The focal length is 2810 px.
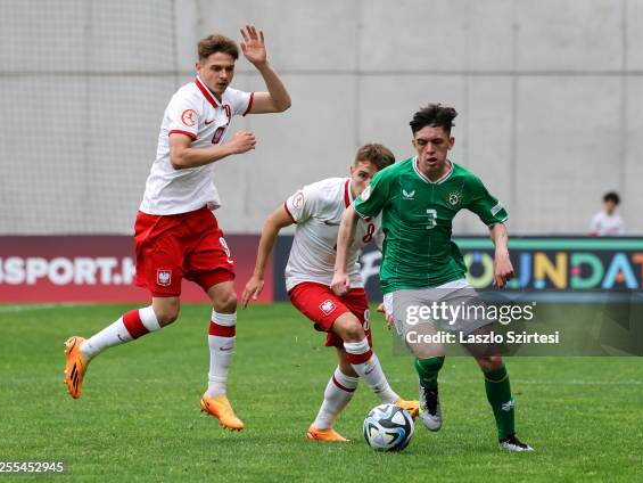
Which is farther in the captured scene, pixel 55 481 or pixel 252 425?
pixel 252 425

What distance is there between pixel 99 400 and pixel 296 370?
5.08 m

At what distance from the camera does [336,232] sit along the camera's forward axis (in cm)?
1739

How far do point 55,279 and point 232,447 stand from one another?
27.0 m

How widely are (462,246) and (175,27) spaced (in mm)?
10594

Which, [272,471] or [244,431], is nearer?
[272,471]

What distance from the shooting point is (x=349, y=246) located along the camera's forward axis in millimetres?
16140

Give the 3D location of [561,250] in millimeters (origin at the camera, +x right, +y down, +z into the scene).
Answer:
(3556, 126, 41583)

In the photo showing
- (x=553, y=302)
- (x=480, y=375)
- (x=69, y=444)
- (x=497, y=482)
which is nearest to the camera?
(x=497, y=482)

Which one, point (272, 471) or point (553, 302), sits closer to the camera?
point (272, 471)

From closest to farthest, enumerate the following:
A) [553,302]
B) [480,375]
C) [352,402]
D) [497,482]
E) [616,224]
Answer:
[497,482] → [352,402] → [480,375] → [553,302] → [616,224]

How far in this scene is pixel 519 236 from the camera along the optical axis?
41866 millimetres

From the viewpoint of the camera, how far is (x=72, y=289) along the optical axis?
141 ft

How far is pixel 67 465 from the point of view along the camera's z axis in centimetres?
1469

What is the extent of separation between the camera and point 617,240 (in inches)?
1643

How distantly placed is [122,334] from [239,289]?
2528 centimetres

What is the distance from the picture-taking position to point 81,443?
16.5 meters

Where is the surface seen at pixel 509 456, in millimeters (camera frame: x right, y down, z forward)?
(1024, 1169, 15309)

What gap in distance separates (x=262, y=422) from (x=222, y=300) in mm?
1613

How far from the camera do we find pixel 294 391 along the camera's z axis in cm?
2264

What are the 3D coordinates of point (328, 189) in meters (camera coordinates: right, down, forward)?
(0.04, -0.32, 17.28)

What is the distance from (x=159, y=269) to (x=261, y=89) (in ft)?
103

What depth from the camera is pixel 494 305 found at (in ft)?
56.4
